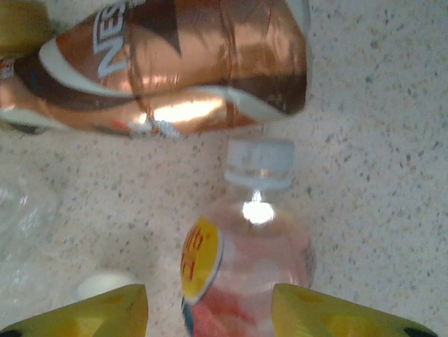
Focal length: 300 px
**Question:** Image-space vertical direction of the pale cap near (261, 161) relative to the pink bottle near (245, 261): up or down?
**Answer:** Up

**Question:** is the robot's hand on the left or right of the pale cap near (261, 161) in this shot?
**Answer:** Left

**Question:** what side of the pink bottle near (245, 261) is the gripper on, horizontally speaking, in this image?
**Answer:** Left

